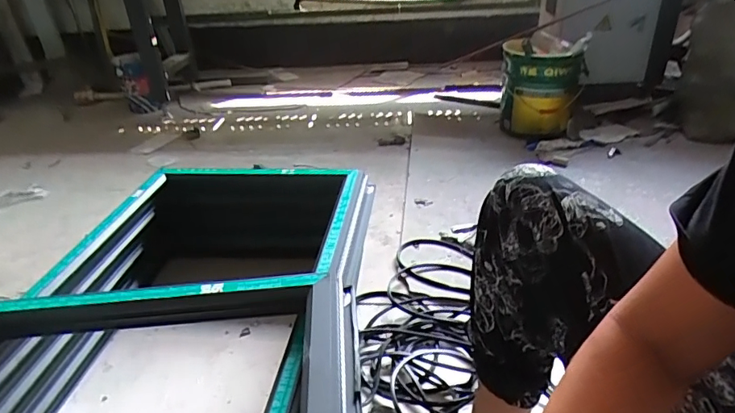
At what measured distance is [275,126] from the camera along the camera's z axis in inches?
86.66

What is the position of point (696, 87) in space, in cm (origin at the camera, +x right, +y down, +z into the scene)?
(123.3, -44.5, 183.3)

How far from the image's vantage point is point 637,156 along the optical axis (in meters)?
1.72

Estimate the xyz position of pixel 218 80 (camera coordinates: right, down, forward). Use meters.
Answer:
(-0.808, -0.686, 2.661)

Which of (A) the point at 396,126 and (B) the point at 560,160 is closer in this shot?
(B) the point at 560,160

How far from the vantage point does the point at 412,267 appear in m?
1.25

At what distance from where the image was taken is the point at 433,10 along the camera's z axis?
2208 millimetres

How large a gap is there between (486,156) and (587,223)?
49.80 inches

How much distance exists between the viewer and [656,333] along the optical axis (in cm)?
35.9

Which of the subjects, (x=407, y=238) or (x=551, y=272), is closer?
(x=551, y=272)

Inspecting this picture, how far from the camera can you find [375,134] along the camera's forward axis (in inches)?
81.04

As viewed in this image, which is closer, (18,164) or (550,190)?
(550,190)

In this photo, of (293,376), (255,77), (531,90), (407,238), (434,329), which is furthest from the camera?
(255,77)

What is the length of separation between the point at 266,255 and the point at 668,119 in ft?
5.42

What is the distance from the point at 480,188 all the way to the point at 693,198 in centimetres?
124.5

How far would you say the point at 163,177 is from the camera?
1.21 metres

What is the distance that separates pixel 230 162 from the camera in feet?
6.45

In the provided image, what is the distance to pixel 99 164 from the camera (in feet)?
6.61

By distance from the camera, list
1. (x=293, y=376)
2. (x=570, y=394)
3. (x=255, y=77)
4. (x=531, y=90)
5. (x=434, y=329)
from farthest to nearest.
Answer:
1. (x=255, y=77)
2. (x=531, y=90)
3. (x=434, y=329)
4. (x=293, y=376)
5. (x=570, y=394)

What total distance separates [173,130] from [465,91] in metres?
1.37

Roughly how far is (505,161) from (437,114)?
1.812 ft

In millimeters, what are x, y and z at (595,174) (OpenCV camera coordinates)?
(752, -105, 1616)

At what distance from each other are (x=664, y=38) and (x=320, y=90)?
1601 mm
